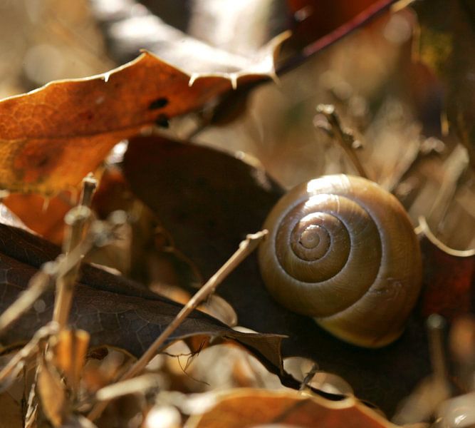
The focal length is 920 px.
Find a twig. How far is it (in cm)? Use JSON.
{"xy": [187, 310], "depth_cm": 9.4}
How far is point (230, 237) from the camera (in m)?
0.117
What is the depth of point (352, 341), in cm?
10.9
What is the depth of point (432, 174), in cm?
14.0
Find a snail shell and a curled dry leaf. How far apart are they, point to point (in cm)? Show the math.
Snail shell: at (344, 257), depth ≈ 10.7 cm
Curled dry leaf: at (221, 222), depth ≈ 11.8 cm
Gap across the image ≈ 1.5 cm
Depth gap = 11.8 - 10.7 = 1.1 cm
Distance = √(gap across the image² + depth gap²) = √(1.5² + 1.1²) = 1.9 cm
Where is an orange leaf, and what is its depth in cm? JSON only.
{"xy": [286, 411], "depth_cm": 8.3}
